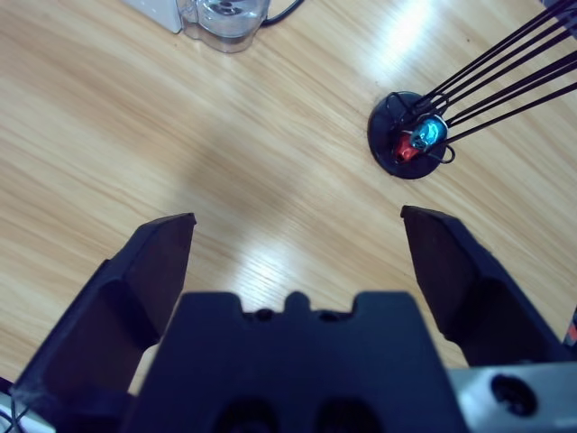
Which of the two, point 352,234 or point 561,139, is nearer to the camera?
point 352,234

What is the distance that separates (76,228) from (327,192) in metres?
0.263

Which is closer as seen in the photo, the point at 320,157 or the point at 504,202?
the point at 320,157

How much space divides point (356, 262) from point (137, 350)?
0.899 ft

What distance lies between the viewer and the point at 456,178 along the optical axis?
1.197 feet

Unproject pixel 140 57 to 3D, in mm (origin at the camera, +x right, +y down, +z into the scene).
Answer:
(-161, -178, 274)

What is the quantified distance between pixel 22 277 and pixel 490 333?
358mm

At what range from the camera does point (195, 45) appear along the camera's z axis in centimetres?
28.8

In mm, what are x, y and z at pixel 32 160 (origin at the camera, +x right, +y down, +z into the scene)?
(-252, -66, 250)

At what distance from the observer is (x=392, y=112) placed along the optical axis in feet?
1.095

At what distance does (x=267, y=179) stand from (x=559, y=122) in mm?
480

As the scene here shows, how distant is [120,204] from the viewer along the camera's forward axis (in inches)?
10.53

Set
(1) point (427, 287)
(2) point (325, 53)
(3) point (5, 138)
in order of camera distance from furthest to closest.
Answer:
(2) point (325, 53)
(3) point (5, 138)
(1) point (427, 287)

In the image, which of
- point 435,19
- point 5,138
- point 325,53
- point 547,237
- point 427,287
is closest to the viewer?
point 427,287

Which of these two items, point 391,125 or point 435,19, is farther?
point 435,19

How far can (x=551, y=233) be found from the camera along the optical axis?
405 millimetres

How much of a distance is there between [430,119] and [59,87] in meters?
0.370

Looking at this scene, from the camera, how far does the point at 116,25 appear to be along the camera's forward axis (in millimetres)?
269

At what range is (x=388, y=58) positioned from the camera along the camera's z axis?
1.125ft

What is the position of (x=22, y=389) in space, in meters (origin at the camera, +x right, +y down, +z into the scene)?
(-0.053, 0.031, 0.049)

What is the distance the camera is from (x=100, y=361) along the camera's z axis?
0.218ft

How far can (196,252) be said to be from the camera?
284 mm

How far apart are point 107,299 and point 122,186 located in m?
0.242
